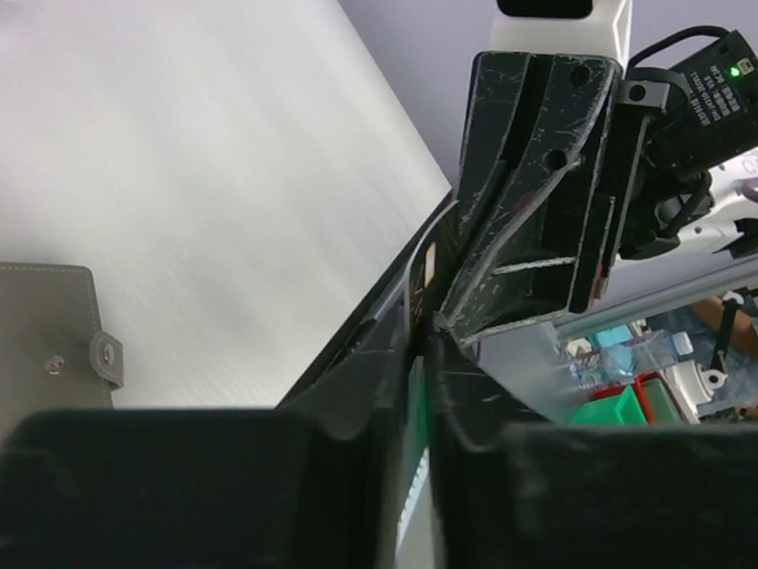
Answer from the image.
would 20 millimetres of forward travel leave the gripper short of the card holder seen at (54, 361) Answer: yes
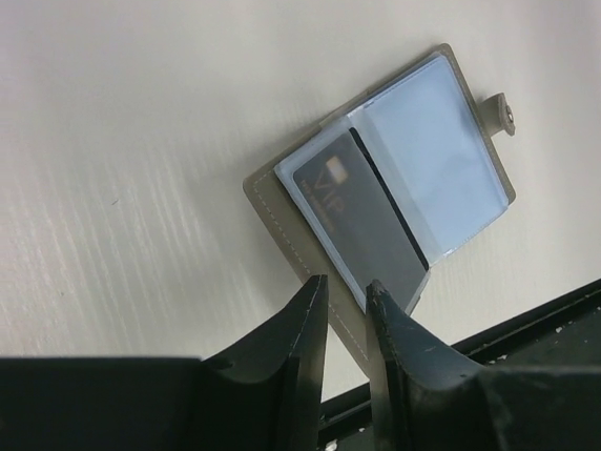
would 100 millimetres of forward travel leave the gripper short of the black credit card seen at (360, 220) Answer: no
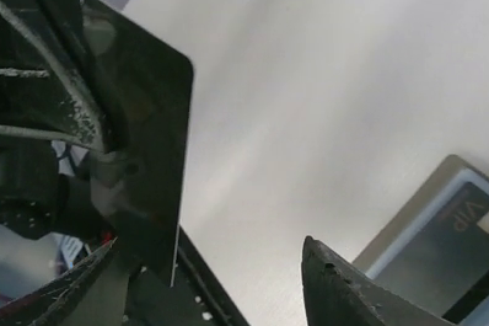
would 50 millimetres of forward travel leave the gripper short of the black credit card seen at (474, 242) Answer: yes
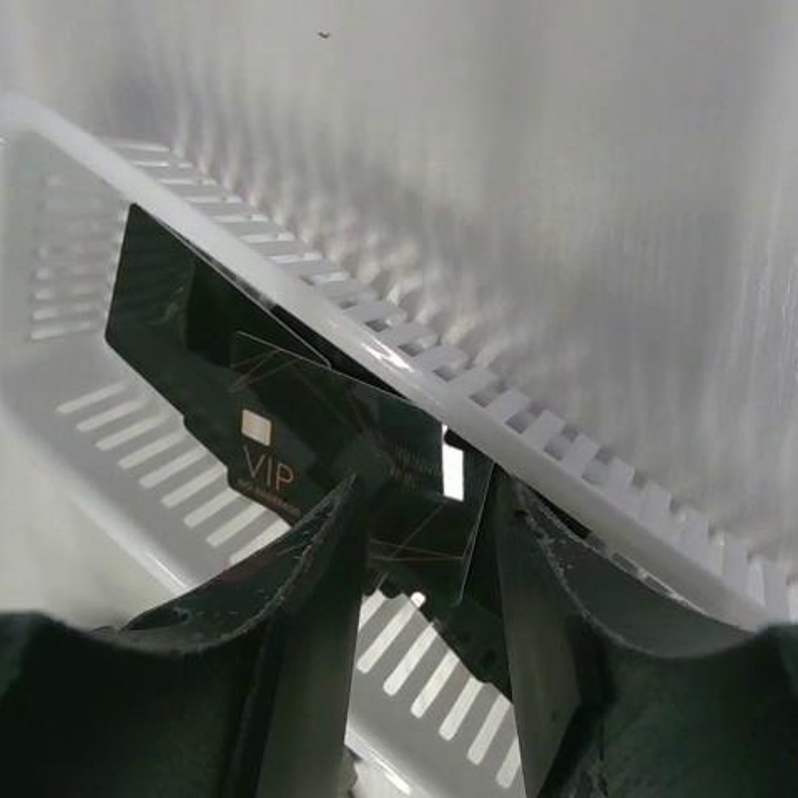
would 60 millimetres of forward travel leave the gripper short of the white translucent slotted tray seen at (47, 198) Answer: yes
